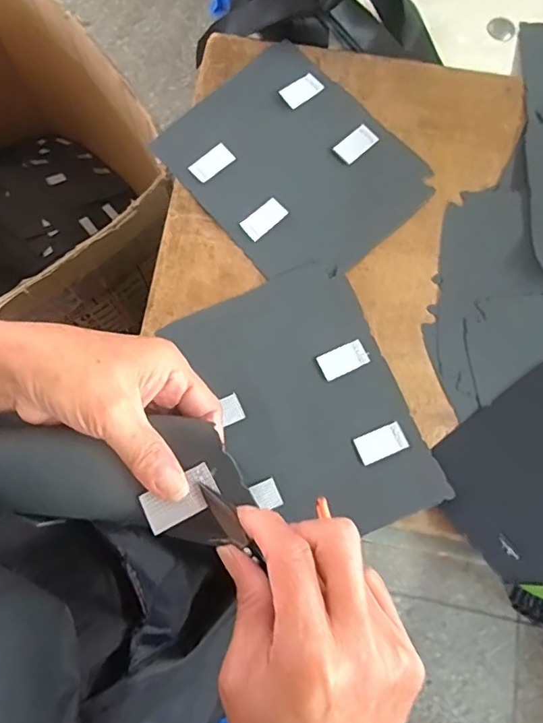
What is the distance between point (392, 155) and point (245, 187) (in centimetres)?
12.8

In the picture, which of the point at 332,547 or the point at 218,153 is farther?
the point at 218,153

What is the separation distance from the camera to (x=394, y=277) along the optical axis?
40.9 centimetres

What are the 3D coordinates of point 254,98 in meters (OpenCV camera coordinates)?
(-0.014, -0.228, 0.418)

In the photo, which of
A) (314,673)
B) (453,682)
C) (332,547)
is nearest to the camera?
(314,673)

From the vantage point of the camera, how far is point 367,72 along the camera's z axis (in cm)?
43.9

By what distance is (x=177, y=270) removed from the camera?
15.85 inches

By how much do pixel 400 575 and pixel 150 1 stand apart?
5.291ft

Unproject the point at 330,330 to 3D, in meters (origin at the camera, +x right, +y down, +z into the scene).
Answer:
(0.045, -0.026, 0.400)

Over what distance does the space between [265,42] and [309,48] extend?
0.040 m

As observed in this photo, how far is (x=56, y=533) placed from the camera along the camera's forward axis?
35.0 centimetres

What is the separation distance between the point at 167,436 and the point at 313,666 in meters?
0.113

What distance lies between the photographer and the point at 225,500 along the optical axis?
248 mm

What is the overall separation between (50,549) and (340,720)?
0.726 feet

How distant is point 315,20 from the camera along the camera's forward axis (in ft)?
1.382

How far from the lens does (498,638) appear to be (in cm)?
116.4

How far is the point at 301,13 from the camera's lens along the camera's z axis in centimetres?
41.3

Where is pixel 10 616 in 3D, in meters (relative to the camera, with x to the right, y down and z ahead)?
(-0.099, 0.096, 0.195)

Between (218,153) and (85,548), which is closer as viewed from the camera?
(85,548)

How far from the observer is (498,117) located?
1.457 ft

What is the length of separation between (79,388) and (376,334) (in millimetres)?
249

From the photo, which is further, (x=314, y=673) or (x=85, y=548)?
(x=85, y=548)

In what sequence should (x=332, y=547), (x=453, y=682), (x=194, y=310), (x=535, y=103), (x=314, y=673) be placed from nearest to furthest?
(x=314, y=673) → (x=332, y=547) → (x=194, y=310) → (x=535, y=103) → (x=453, y=682)
